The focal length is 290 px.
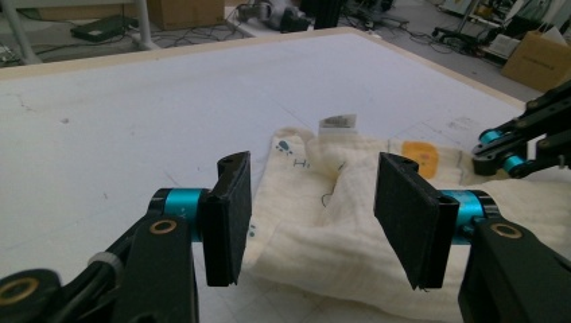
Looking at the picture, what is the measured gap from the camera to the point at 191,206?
7.6 cm

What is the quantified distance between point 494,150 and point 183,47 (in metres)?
0.384

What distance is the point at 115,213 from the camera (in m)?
0.188

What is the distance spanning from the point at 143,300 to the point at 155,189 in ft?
0.573

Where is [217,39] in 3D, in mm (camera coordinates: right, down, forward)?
(-506, -903, 2158)

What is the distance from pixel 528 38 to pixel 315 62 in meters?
2.970

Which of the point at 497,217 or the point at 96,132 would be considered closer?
the point at 497,217

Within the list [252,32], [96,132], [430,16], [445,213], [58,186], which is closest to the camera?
[445,213]

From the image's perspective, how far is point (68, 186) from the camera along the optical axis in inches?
7.80

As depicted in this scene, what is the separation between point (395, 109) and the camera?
359mm

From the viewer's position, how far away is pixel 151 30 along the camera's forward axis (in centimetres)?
209.8

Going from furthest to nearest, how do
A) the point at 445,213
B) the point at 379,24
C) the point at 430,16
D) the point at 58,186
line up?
the point at 430,16 > the point at 379,24 > the point at 58,186 > the point at 445,213

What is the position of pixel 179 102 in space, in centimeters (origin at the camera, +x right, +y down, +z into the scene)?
(-10.8, -5.9, 29.6)

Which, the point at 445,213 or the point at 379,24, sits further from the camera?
the point at 379,24

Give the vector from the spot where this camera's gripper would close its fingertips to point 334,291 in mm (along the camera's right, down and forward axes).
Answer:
(16, 62, 41)

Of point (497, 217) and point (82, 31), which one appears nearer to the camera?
point (497, 217)

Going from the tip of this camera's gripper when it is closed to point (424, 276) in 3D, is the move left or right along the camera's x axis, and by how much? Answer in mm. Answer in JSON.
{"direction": "right", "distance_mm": 25}

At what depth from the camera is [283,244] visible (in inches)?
5.82

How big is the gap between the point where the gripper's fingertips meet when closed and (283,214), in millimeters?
99

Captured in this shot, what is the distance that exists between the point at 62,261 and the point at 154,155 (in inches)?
3.80

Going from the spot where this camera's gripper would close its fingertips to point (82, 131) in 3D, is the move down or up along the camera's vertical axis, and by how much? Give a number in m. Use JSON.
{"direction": "up", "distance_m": 0.033}

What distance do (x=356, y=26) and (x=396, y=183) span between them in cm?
339.1

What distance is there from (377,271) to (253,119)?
7.81 inches

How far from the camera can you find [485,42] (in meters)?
3.065

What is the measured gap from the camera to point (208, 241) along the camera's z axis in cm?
7.3

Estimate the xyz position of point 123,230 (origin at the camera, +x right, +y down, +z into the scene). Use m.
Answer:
(-0.100, 0.043, 0.180)

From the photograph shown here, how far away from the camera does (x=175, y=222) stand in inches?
2.68
